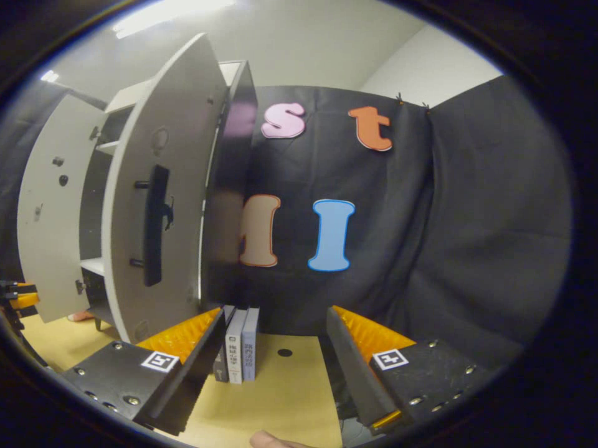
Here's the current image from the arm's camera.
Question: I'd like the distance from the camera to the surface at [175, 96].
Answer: 7.2 inches

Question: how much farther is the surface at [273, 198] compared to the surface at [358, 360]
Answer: 26.6 inches

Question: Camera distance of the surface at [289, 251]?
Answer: 30.3 inches

